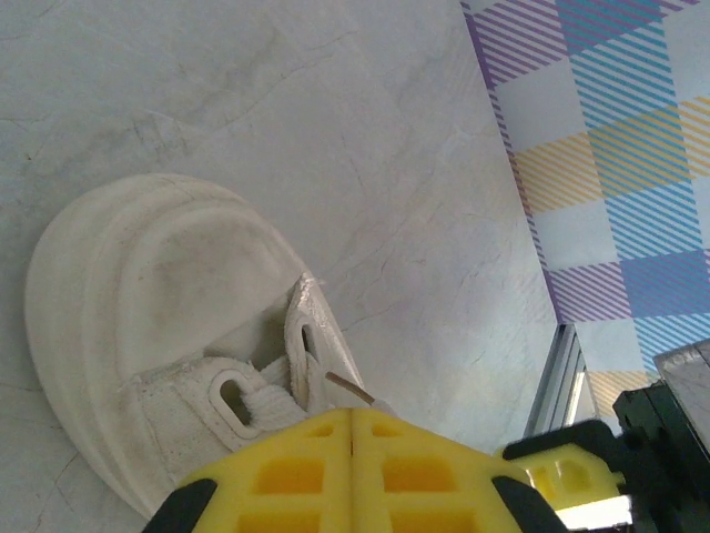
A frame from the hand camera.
The surface at x=130, y=239 is it farther from camera than the surface at x=540, y=271?
=> no
Tell me the distance from the viewpoint to the surface at x=50, y=327. Answer in inches. Roughly is fine. Digits only.
=> 4
Give me the depth of the surface at x=392, y=62. Answer in inches. Roughly is fine. Digits only.
=> 13
Say the depth of the surface at x=666, y=347. Answer in inches. Roughly is fine. Digits only.
=> 23
Ranking the surface at x=179, y=363 and the surface at x=291, y=347 by distance from the camera, which comes out farther?
=> surface at x=291, y=347
